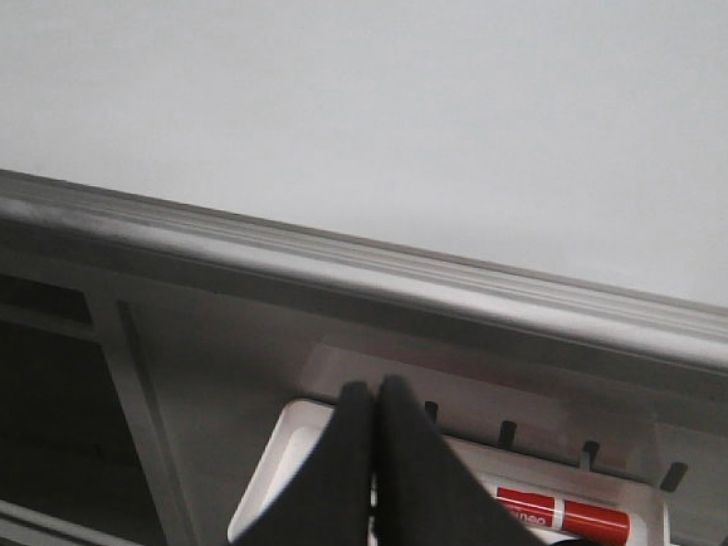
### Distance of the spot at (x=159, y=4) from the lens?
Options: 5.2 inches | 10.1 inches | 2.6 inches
10.1 inches

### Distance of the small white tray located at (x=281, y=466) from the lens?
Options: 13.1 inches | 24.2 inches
13.1 inches

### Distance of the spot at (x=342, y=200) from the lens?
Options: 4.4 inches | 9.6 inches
9.6 inches

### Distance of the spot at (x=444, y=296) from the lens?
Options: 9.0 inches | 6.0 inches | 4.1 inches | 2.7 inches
9.0 inches

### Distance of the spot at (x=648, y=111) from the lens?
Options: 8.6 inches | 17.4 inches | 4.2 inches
8.6 inches

